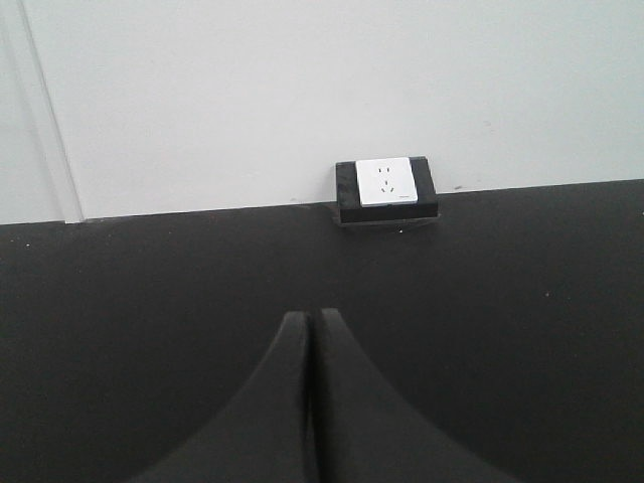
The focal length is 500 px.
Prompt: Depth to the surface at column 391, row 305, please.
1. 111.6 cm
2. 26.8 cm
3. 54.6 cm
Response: 3. 54.6 cm

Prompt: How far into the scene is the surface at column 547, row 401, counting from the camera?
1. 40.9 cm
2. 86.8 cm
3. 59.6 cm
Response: 1. 40.9 cm

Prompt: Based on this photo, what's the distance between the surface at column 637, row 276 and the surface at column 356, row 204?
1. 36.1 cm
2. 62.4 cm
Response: 1. 36.1 cm

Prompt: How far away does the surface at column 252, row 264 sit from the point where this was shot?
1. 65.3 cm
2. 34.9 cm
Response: 1. 65.3 cm

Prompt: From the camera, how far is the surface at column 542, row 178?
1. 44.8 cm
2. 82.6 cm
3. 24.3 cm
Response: 2. 82.6 cm

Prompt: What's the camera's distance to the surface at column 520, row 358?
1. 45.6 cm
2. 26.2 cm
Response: 1. 45.6 cm

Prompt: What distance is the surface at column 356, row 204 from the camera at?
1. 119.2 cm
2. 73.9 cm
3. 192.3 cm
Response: 2. 73.9 cm

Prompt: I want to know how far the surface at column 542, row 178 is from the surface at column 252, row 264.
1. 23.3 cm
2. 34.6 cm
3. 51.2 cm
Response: 3. 51.2 cm

